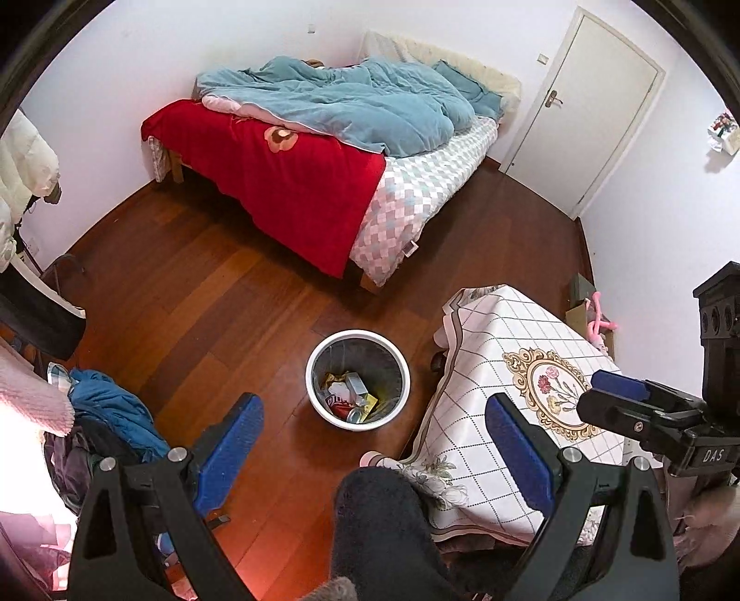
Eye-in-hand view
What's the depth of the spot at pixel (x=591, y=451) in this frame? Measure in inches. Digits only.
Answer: 18.9
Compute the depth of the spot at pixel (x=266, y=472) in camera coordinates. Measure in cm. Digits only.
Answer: 70.5
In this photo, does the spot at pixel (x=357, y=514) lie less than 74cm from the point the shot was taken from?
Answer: Yes.
